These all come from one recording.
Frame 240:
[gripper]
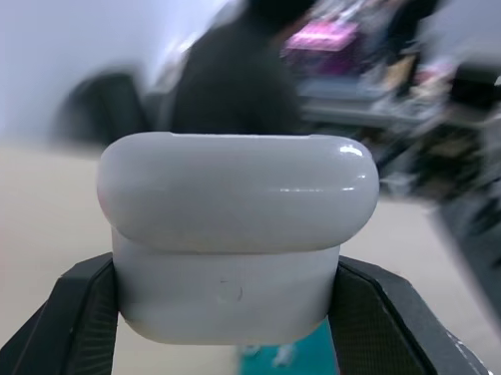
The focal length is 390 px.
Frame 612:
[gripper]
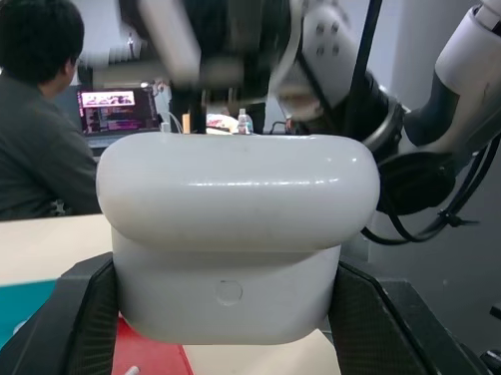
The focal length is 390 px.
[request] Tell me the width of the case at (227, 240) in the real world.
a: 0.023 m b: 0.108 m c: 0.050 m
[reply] c
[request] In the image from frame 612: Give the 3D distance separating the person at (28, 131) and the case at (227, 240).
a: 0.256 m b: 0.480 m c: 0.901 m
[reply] c
